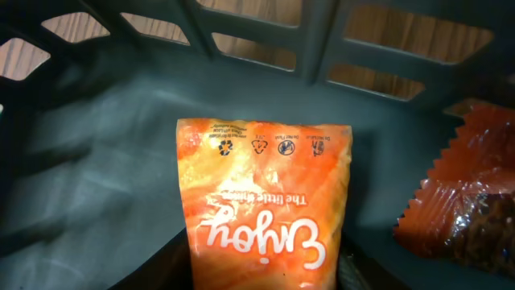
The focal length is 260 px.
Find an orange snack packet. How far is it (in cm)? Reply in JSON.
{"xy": [265, 202], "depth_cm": 6.8}
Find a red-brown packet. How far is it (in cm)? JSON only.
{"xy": [471, 202], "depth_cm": 7.9}
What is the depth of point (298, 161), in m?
0.068
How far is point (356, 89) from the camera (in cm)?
8.8
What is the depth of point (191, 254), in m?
0.070
